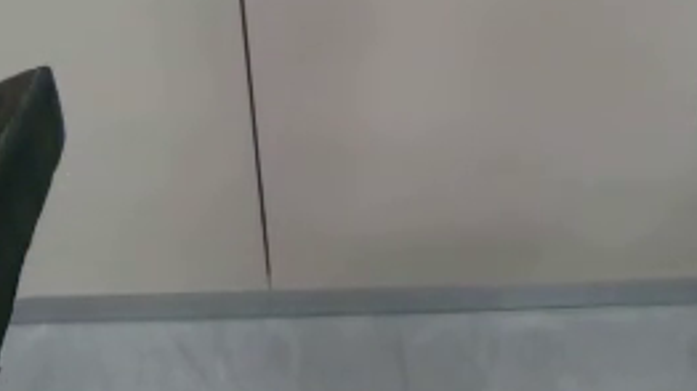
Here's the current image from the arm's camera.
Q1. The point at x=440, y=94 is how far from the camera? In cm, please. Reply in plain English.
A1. 56.3 centimeters.

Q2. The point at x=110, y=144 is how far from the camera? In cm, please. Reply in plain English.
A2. 58.1 centimeters.

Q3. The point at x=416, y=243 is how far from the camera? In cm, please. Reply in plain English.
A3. 67.5 centimeters.

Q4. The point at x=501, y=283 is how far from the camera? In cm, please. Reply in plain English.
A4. 71.7 centimeters.

